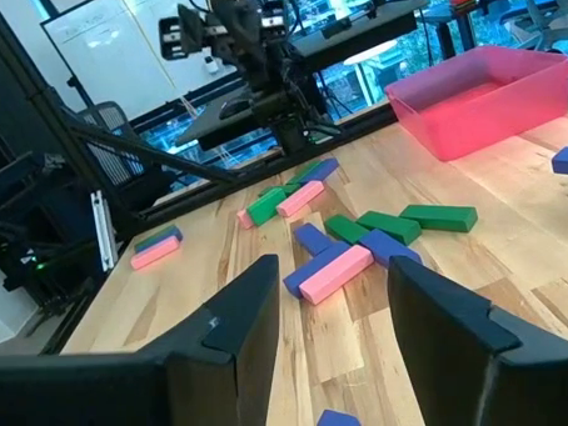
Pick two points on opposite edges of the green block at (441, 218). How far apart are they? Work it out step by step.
Actual span ≈ 7.5 cm
Edge pixels: (400, 216), (475, 220)
Span in pixels = √((475 - 400)² + (220 - 216)²) = 75 px
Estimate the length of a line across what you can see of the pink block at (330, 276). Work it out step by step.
Actual span ≈ 7.5 cm
Edge pixels: (305, 296), (367, 250)
Span in pixels = √((367 - 305)² + (296 - 250)²) = 77 px
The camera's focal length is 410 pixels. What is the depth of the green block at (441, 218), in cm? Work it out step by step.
Depth = focal length × actual span / span in pixels = 410 × 7.5 / 75 = 41.0 cm
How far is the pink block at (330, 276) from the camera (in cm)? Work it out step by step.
Depth = focal length × actual span / span in pixels = 410 × 7.5 / 77 = 39.9 cm
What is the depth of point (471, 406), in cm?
6.7
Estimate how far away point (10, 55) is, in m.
0.631
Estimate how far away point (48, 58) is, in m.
2.955
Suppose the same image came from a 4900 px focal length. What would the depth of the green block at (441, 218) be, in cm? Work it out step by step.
Depth = focal length × actual span / span in pixels = 4900 × 7.5 / 75 = 490.0 cm
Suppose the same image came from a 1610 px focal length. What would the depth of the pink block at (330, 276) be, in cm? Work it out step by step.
Depth = focal length × actual span / span in pixels = 1610 × 7.5 / 77 = 156.8 cm
